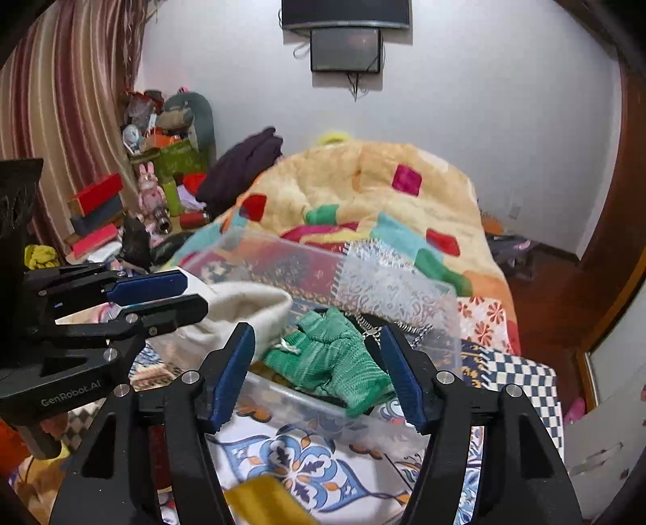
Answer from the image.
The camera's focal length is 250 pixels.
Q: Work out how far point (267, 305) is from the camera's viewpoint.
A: The camera sees point (267, 305) at a depth of 18.6 cm.
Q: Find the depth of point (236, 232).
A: The camera is separated from point (236, 232) by 28.3 cm.
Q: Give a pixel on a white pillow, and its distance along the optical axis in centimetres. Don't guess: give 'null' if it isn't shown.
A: null
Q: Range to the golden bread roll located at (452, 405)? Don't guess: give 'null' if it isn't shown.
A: null
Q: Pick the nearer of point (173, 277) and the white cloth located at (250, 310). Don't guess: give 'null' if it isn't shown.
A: Point (173, 277) and the white cloth located at (250, 310) differ in depth, and the closer of them is point (173, 277).
